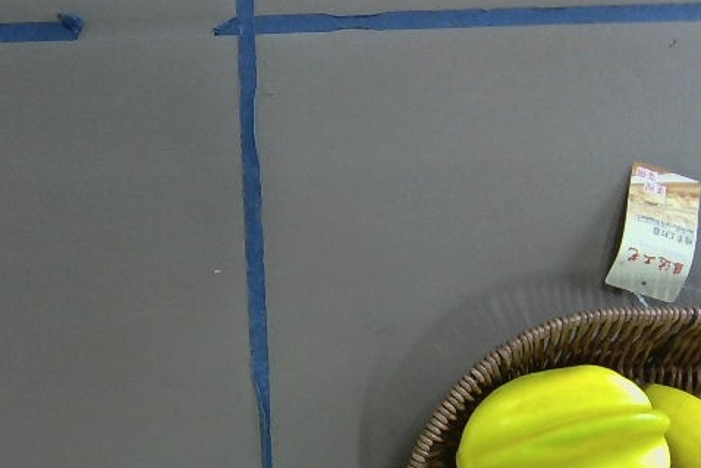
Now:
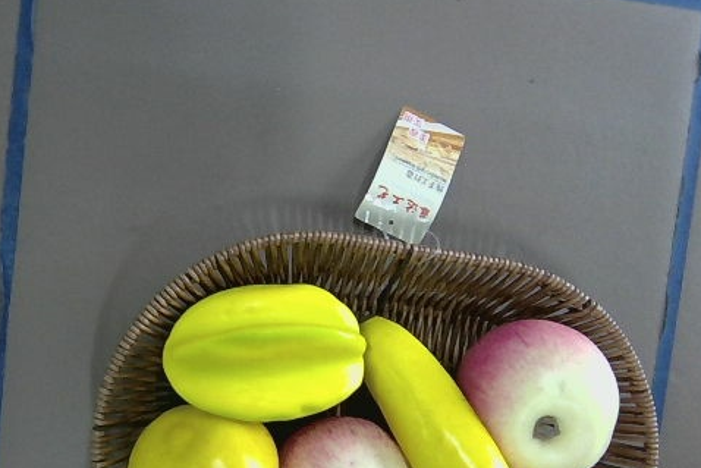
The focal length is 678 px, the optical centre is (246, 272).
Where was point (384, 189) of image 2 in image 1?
[635, 251]
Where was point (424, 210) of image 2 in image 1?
[677, 265]
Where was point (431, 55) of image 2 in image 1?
[653, 106]
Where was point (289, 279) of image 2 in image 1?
[563, 361]
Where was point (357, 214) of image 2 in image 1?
[606, 280]
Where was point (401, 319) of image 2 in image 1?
[670, 381]
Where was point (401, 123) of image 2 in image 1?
[635, 180]
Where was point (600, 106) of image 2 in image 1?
out of view
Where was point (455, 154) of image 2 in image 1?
[695, 202]
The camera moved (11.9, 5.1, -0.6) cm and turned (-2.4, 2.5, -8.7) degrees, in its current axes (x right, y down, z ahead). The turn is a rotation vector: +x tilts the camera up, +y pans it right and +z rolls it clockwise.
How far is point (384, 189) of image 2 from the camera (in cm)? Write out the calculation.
In image 1: (635, 251)
Lens distortion: small
Corrected for the turn = (635, 251) rotated by (2.4, -2.5, 8.7) degrees = (598, 279)
Shift in x = 598 − 384 = 214 px
Pixels from centre = 598 − 246 = 352 px
Depth = (focal length × move right − pixels from centre × move ahead) ÷ shift = (678 × 11.9 − 352 × (-0.6)) ÷ 214 = (8068.2 − (-211.2)) ÷ 214 = 8279.4 ÷ 214 = 38.7 cm
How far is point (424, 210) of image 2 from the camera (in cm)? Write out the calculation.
In image 1: (677, 265)
Lens distortion: small
Corrected for the turn = (677, 265) rotated by (2.4, -2.5, 8.7) degrees = (635, 299)
Shift in x = 635 − 424 = 211 px
Pixels from centre = 635 − 246 = 389 px
Depth = (focal length × move right − pixels from centre × move ahead) ÷ shift = (678 × 11.9 − 389 × (-0.6)) ÷ 211 = (8068.2 − (-233.4)) ÷ 211 = 8301.6 ÷ 211 = 39.3 cm
